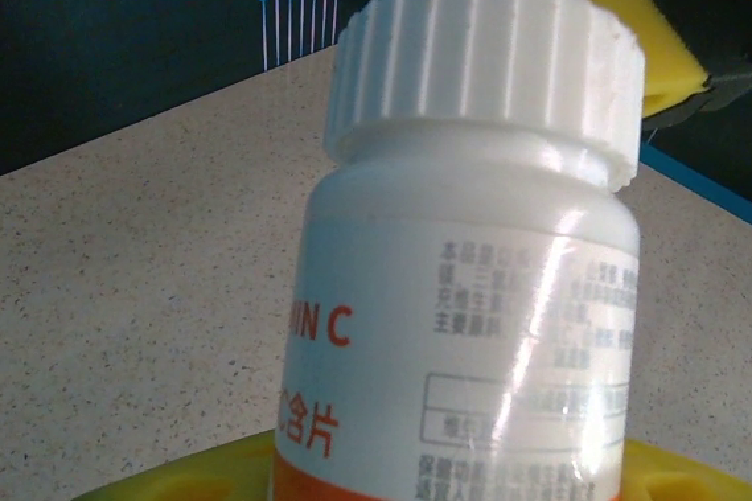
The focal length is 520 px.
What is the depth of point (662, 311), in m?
0.462
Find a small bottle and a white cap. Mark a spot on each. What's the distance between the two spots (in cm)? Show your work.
Small bottle: at (451, 430), depth ~ 4.8 cm
White cap: at (500, 53), depth ~ 5.0 cm
Offset in the image plane ~ 3.6 cm
Depth offset = 5.0 - 4.8 = 0.2 cm
Total distance = sqrt(offset in the image plane**2 + depth offset**2) = sqrt(3.6**2 + 0.2**2) = 3.6 cm
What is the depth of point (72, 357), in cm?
32.3
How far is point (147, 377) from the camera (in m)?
0.325
